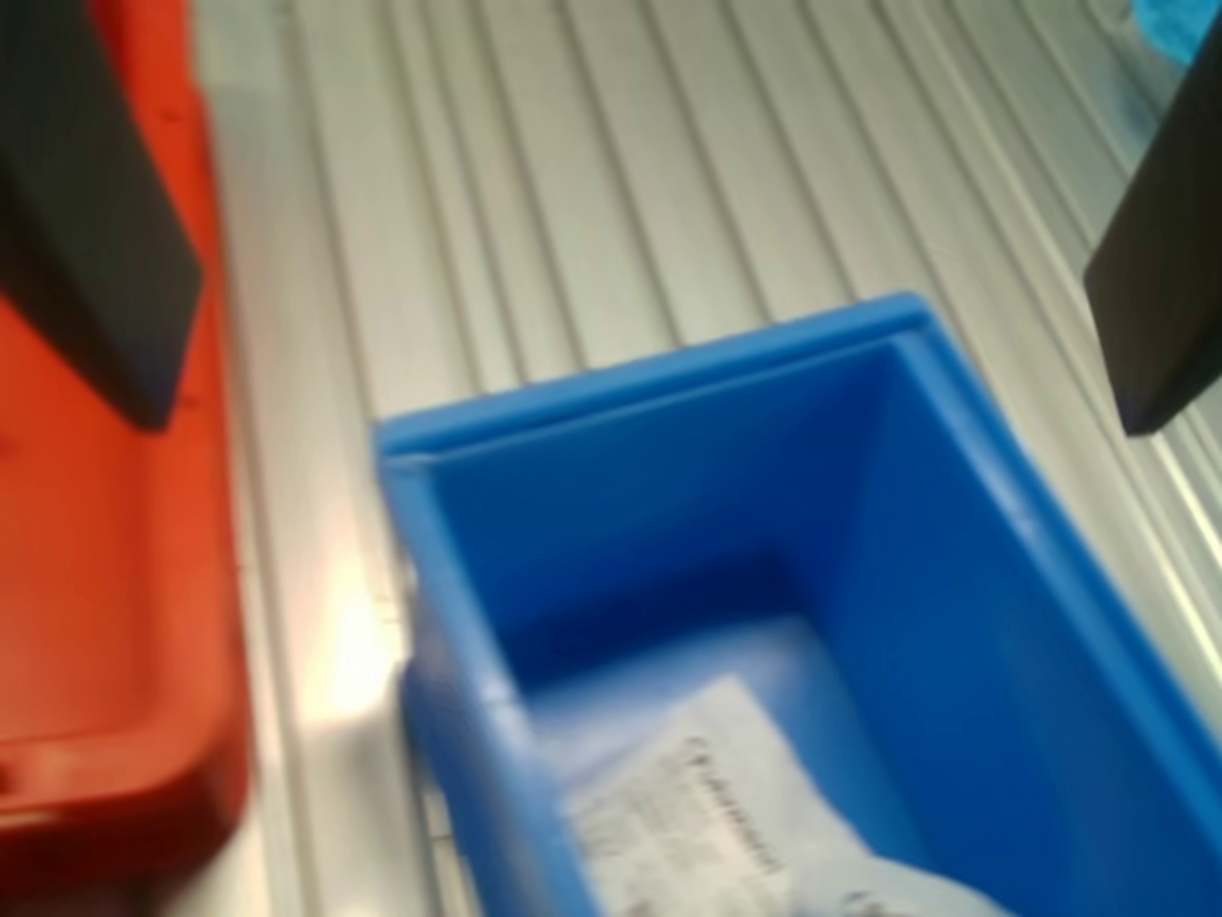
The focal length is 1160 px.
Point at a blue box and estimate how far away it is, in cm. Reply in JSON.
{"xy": [799, 507], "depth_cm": 36.8}
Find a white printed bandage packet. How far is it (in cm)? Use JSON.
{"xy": [711, 822], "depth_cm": 32.4}
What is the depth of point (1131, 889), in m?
0.281
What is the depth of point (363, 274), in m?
0.432
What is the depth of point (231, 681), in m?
0.271
